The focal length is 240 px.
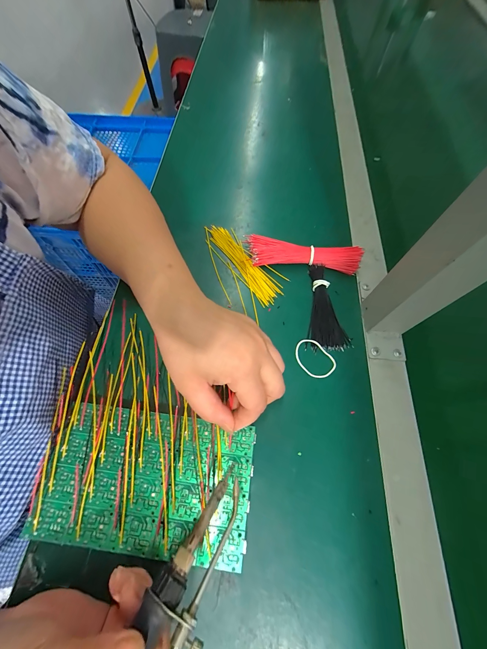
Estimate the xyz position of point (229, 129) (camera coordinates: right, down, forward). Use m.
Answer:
(-0.072, -0.983, 1.224)

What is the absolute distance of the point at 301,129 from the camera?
2.667 feet

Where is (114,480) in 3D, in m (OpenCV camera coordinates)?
(-0.110, 0.133, 0.206)

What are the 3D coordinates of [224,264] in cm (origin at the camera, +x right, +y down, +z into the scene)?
(-2.5, -7.8, 31.5)

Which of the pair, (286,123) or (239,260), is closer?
(239,260)

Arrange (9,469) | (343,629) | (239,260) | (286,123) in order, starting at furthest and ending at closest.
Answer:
(286,123) → (239,260) → (9,469) → (343,629)

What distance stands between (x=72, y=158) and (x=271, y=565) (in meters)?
0.39

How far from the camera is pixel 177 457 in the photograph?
0.21m

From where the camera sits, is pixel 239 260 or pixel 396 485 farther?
pixel 239 260

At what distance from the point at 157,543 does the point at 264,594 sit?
92 millimetres

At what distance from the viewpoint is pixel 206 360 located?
17.5 centimetres

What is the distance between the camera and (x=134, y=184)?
0.27 metres

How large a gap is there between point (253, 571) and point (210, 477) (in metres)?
0.08

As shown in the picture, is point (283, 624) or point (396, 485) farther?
point (396, 485)

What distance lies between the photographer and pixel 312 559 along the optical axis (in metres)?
0.20

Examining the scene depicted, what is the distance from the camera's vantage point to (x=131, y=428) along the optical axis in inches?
8.73

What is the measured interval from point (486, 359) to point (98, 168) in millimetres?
798

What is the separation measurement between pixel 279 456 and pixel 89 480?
0.17m

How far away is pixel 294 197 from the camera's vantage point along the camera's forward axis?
3.444 ft

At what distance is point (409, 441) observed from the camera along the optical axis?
0.22 meters

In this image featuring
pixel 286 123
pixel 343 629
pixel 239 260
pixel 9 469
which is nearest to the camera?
pixel 343 629

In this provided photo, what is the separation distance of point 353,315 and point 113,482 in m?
0.29

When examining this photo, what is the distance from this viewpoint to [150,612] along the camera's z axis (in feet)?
0.44
